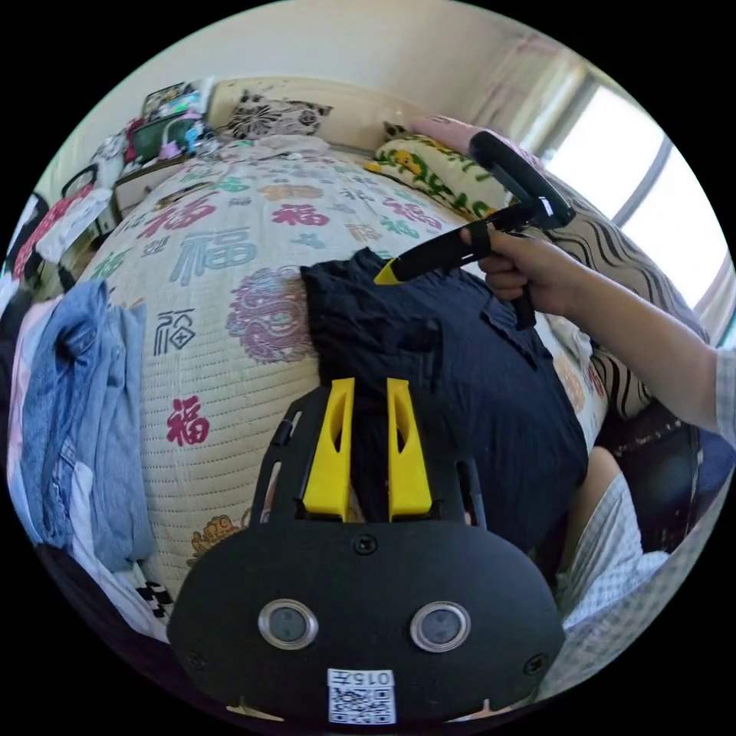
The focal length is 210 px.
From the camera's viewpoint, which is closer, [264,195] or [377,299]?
[377,299]

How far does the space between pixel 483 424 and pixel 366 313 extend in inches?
8.54

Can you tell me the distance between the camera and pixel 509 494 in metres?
0.23

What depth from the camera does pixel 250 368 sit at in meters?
0.21

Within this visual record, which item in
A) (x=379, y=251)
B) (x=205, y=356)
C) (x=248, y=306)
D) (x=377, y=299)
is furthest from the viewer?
(x=379, y=251)

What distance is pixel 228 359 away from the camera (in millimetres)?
206

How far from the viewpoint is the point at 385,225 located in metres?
0.46

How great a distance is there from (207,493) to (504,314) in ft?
1.91

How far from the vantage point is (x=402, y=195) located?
714mm

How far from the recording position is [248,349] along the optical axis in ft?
0.72

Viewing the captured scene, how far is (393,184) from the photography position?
795 mm

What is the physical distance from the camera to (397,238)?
17.51 inches

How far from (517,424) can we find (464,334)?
0.557ft

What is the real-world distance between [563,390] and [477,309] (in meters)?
0.30

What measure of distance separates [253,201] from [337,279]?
0.40 metres

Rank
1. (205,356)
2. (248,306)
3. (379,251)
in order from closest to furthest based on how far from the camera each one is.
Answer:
1. (205,356)
2. (248,306)
3. (379,251)

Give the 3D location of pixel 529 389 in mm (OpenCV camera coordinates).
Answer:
(295, 25, 339)

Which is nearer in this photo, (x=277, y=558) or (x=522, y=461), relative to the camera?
(x=277, y=558)

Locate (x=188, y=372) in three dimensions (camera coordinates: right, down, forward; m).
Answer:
(-0.198, -0.003, 0.182)

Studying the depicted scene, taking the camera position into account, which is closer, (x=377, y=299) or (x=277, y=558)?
(x=277, y=558)

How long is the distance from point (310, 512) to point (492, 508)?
0.855 feet

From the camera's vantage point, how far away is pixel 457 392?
27.2 centimetres

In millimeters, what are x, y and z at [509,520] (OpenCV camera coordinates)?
(184, 192, 212)
